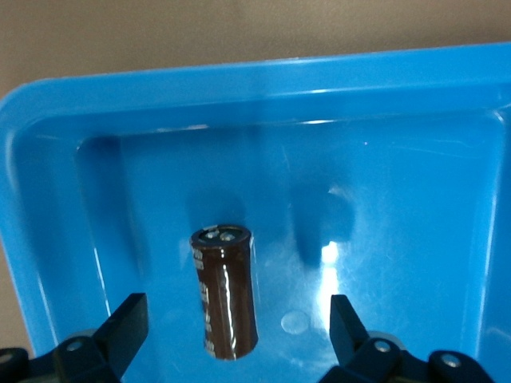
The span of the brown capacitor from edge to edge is 0.024 metres.
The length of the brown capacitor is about 0.066 metres.
